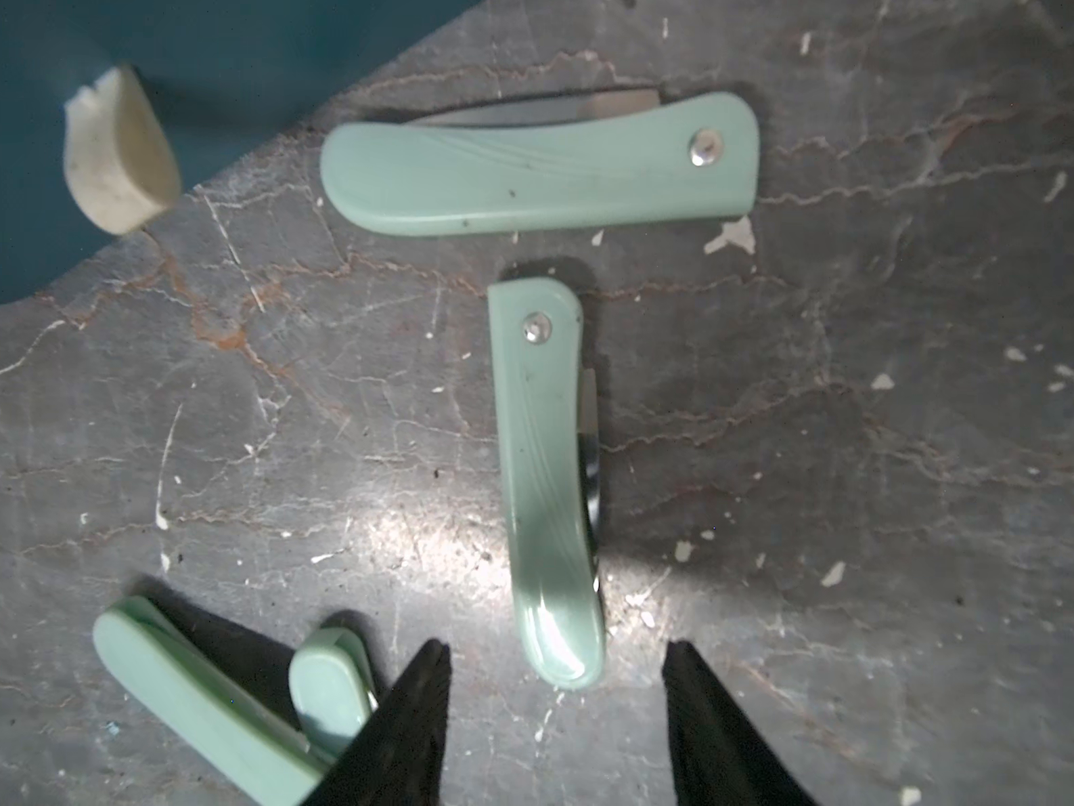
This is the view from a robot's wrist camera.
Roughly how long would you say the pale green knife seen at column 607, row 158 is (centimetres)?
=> It's 9.5 centimetres long.
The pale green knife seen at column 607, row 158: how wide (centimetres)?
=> That'd be about 2.8 centimetres.
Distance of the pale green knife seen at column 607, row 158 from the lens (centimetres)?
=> Approximately 9.6 centimetres.
